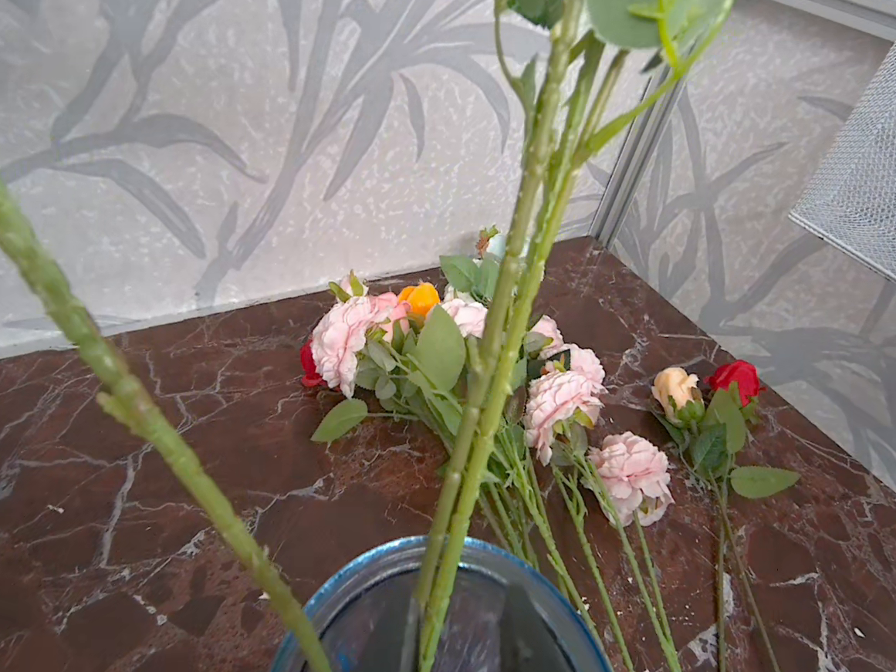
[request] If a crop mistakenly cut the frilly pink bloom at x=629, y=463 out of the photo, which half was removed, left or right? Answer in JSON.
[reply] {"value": "right"}
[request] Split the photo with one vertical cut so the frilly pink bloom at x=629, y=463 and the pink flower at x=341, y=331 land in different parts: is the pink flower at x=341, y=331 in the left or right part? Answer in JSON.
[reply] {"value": "left"}
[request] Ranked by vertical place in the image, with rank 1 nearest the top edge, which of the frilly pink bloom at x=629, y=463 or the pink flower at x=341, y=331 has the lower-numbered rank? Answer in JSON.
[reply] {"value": "the pink flower"}
